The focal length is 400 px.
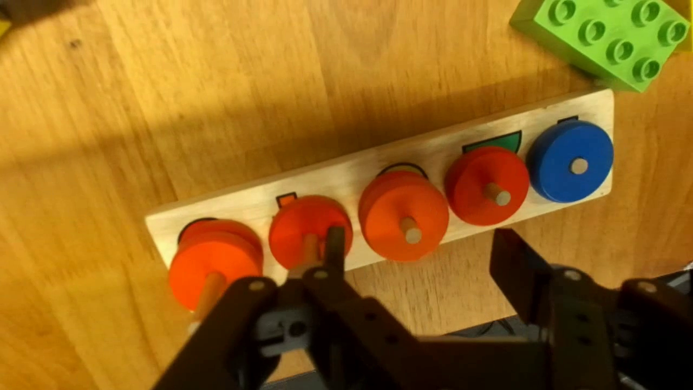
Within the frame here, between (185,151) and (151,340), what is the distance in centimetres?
10.3

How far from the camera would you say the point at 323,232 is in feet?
0.548

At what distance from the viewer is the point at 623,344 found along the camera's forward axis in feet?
0.375

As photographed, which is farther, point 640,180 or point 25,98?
point 640,180

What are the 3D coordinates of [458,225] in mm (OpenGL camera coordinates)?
(51, -13, -184)

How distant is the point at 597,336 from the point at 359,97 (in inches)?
4.83

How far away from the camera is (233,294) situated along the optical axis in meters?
0.110

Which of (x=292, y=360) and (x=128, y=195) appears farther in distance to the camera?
(x=292, y=360)

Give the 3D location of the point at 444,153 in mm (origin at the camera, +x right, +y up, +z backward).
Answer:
(42, 19, -172)

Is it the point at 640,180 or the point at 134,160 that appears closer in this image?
the point at 134,160

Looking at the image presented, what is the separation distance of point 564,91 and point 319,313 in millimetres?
154

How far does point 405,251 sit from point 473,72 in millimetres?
84

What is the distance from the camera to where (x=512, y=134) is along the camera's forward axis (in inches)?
6.83

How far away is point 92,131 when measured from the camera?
0.163 meters

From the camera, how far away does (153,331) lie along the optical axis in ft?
0.659

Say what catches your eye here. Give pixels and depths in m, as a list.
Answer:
- orange token [403,208]: 0.158 m
- red disc [292,227]: 0.166 m
- blue disc [570,167]: 0.167 m
- wooden holder [347,177]: 0.171 m

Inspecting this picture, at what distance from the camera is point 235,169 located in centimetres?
17.6

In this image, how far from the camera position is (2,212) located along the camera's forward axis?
170 mm
